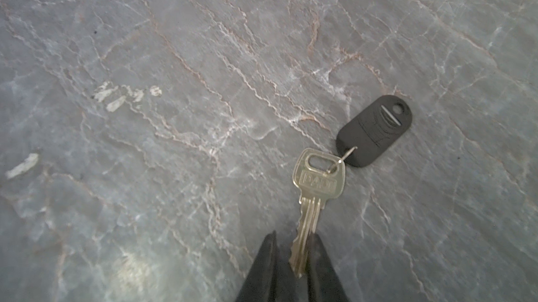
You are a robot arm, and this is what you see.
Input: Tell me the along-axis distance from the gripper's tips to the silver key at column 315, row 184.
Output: 0.022 metres
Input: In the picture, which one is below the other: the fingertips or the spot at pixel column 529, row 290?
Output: the spot at pixel column 529, row 290
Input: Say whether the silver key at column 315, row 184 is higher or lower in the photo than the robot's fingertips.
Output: higher
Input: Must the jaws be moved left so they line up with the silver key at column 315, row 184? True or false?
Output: false
